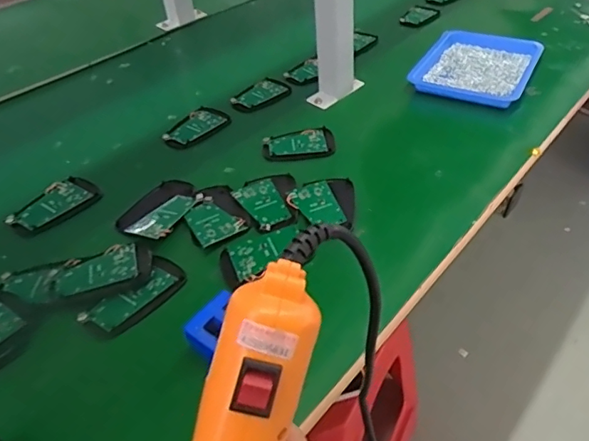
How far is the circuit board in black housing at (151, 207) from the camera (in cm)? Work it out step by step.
Endpoints: (131, 236), (189, 183)
Physical span ≈ 9.3 cm
Span in the image = √((189 - 131)² + (236 - 183)²) = 79 px
Focal length ≈ 510 px
Distance from the camera = focal length × physical span / span in the image = 510 × 9.3 / 79 = 60.0 cm
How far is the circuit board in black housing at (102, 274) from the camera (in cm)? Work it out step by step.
Endpoints: (53, 287), (151, 257)
Physical span ≈ 10.6 cm
Span in the image = √((151 - 53)² + (287 - 257)²) = 102 px
Distance from the camera = focal length × physical span / span in the image = 510 × 10.6 / 102 = 53.0 cm
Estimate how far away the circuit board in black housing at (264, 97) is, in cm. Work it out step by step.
Endpoints: (233, 108), (284, 82)
Physical span ≈ 9.3 cm
Span in the image = √((284 - 233)² + (108 - 82)²) = 57 px
Distance from the camera = focal length × physical span / span in the image = 510 × 9.3 / 57 = 83.2 cm
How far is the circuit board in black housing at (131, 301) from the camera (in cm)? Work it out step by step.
Endpoints: (93, 328), (177, 265)
Physical span ≈ 10.4 cm
Span in the image = √((177 - 93)² + (328 - 265)²) = 105 px
Distance from the camera = focal length × physical span / span in the image = 510 × 10.4 / 105 = 50.5 cm
